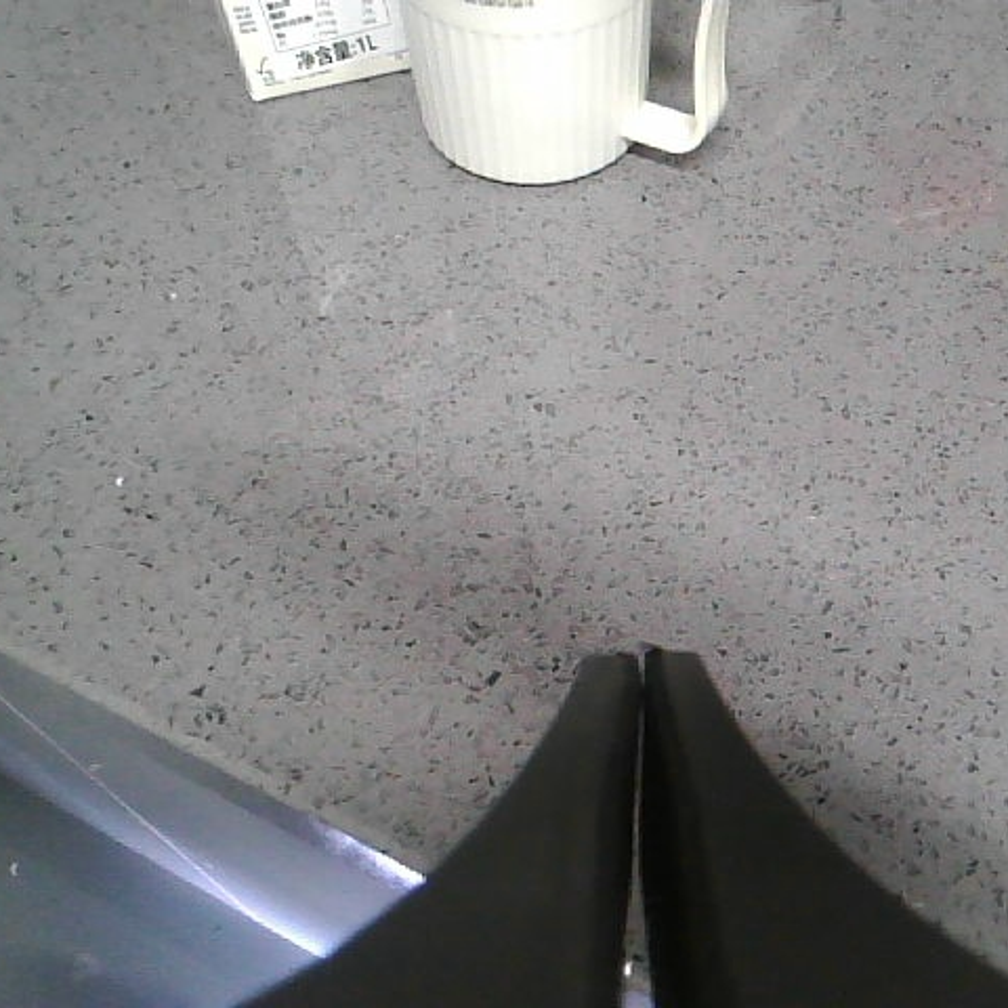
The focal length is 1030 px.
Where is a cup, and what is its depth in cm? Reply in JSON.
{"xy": [532, 78], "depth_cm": 30.7}
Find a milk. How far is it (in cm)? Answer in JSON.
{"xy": [311, 47], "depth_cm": 35.1}
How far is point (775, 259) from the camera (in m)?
0.322
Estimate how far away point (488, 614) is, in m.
0.243
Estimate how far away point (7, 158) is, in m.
0.332
